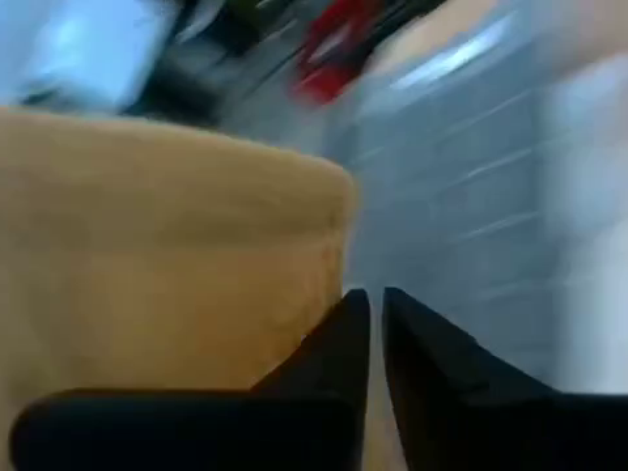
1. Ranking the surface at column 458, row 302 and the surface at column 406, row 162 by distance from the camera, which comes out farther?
the surface at column 406, row 162
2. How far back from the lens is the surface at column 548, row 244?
about 197 mm
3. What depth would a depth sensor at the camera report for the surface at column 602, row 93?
about 222 mm
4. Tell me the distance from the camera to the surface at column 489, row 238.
about 204 mm
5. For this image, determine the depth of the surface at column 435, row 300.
about 223 mm
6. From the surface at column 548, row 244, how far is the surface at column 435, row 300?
about 62 mm
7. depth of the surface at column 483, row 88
about 221 mm
